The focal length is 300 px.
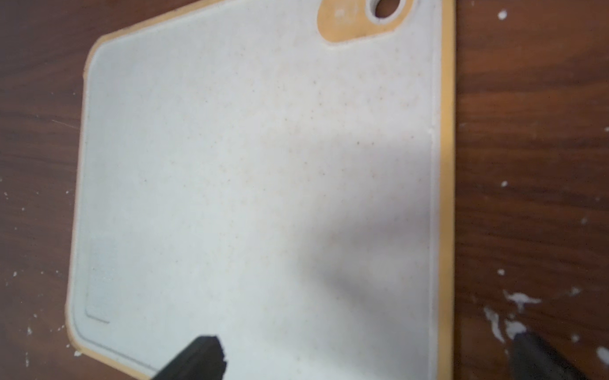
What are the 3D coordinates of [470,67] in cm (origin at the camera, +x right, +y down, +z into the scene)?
(6.1, -4.2, 9.9)

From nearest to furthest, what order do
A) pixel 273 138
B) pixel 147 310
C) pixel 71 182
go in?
pixel 273 138 < pixel 147 310 < pixel 71 182

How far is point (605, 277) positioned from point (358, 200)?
83 mm

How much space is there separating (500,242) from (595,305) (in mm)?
30

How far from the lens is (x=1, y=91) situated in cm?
36.1

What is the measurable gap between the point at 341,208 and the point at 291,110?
51mm

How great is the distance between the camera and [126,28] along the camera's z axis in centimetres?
22.2

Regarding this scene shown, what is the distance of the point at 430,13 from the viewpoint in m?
0.106

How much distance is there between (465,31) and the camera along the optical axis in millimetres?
100

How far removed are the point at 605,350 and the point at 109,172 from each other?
272 millimetres

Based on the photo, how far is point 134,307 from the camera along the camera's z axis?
205mm

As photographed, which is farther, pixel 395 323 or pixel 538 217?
pixel 395 323

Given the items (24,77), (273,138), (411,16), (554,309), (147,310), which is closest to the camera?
(554,309)

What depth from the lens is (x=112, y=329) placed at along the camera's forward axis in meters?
0.217

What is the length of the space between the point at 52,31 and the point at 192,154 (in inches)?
9.00

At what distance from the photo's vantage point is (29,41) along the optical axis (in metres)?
0.326

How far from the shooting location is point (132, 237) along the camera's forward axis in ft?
0.688

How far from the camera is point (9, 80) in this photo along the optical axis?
0.349 metres

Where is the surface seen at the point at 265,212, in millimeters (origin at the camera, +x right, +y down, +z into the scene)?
(-17, 10, 149)

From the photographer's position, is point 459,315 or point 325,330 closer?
point 459,315

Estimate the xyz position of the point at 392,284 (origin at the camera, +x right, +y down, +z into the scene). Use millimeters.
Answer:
(35, 34, 112)

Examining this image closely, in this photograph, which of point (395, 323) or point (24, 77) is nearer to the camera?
point (395, 323)

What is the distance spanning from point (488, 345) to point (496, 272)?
0.077 ft
